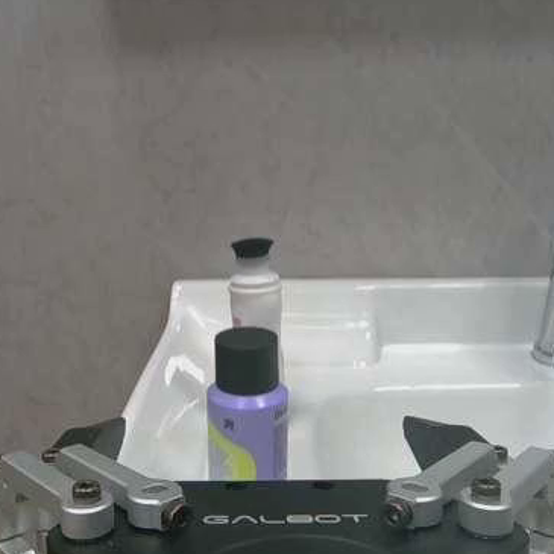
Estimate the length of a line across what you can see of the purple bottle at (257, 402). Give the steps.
Physical span ≈ 4.2 cm
Opposite edges: (208, 404), (287, 402)
Span in pixels = sqrt((287 - 208)^2 + (404 - 402)^2) = 79 px
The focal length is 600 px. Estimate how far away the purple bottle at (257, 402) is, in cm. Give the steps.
Distance = focal length * physical span / span in pixels = 600 * 4.2 / 79 = 31.9 cm
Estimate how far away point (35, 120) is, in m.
0.63
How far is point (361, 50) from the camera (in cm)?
59.5
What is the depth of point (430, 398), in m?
0.55
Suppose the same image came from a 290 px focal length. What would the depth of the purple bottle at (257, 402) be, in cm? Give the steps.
Distance = focal length * physical span / span in pixels = 290 * 4.2 / 79 = 15.4 cm
